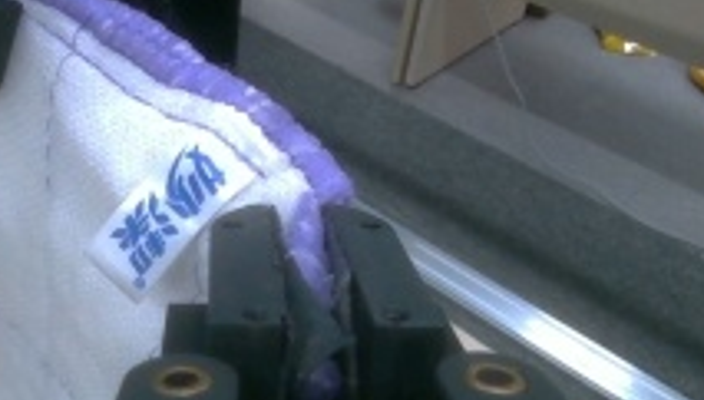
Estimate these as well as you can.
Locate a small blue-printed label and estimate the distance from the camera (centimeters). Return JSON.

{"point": [166, 216], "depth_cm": 10}

